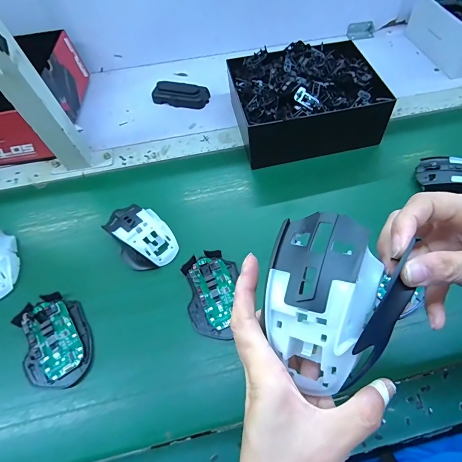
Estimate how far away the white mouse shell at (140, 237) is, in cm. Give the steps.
Endpoints: (123, 208), (162, 267)
Actual size ≈ 9.9 cm
Size in pixels = √((162 - 123)² + (267 - 208)²) = 71 px
Focal length ≈ 310 px
Distance from the camera = focal length × actual size / size in pixels = 310 × 9.9 / 71 = 43.2 cm
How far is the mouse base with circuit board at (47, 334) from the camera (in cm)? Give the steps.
Endpoints: (54, 292), (54, 388)
Actual size ≈ 11.5 cm
Size in pixels = 388 - 292 = 96 px
Distance from the camera = focal length × actual size / size in pixels = 310 × 11.5 / 96 = 37.1 cm
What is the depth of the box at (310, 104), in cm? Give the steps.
Endpoints: (238, 129), (395, 98)
Actual size ≈ 27.4 cm
Size in pixels = √((395 - 238)² + (129 - 98)²) = 160 px
Distance from the camera = focal length × actual size / size in pixels = 310 × 27.4 / 160 = 53.1 cm
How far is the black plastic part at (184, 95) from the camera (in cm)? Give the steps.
Endpoints: (151, 92), (209, 98)
Actual size ≈ 11.4 cm
Size in pixels = √((209 - 151)² + (98 - 92)²) = 58 px
Distance from the camera = focal length × actual size / size in pixels = 310 × 11.4 / 58 = 60.9 cm
